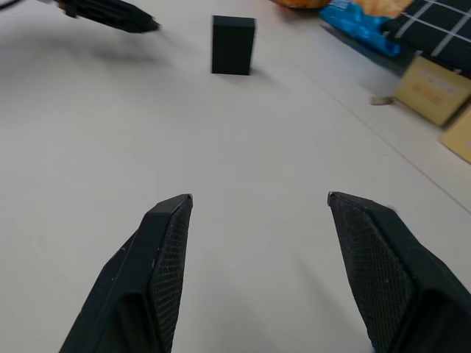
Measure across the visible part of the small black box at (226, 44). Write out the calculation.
Actual size ≈ 4.0 cm
Endpoints: (212, 44), (251, 46)
Size in pixels = √((251 − 212)² + (46 − 44)²) = 39 px
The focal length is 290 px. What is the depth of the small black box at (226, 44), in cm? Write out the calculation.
Distance from the camera = focal length × actual size / size in pixels = 290 × 4.0 / 39 = 29.7 cm
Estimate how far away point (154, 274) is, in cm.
6.1
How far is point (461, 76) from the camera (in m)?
0.259
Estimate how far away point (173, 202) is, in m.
0.088
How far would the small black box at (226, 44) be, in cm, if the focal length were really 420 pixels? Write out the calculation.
Distance from the camera = focal length × actual size / size in pixels = 420 × 4.0 / 39 = 43.1 cm
